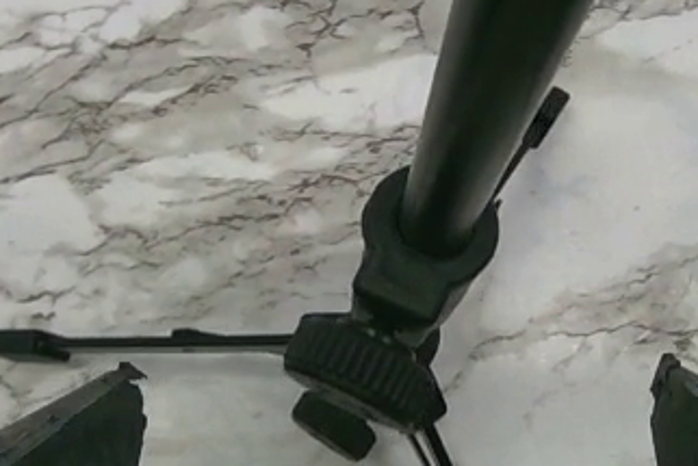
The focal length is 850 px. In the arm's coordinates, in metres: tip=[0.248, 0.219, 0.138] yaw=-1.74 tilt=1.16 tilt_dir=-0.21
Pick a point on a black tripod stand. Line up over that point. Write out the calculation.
Black tripod stand: pixel (441, 211)
Going straight down, the gripper lands at: (379, 452)
Gap right in the picture ≈ 0.004 m
Gap up in the picture ≈ 0.014 m
Picture right, in the arm's axes = (cos(yaw), sin(yaw)) = (cos(-1.74), sin(-1.74)) = (-0.168, -0.986)
Picture up, in the arm's axes = (-sin(yaw), cos(yaw)) = (0.986, -0.168)
Move = gap right × picture right + gap up × picture up = 0.004 × (-0.168, -0.986) + 0.014 × (0.986, -0.168) = (0.013, -0.006) m
Goal = tip + move = (0.248, 0.219) + (0.013, -0.006) = (0.261, 0.213) m
Distance to move = √(0.013² + (-0.006)²) = 0.014 m
Lined up before moving (within 0.02 m)? 0.014 < 0.02, so yes
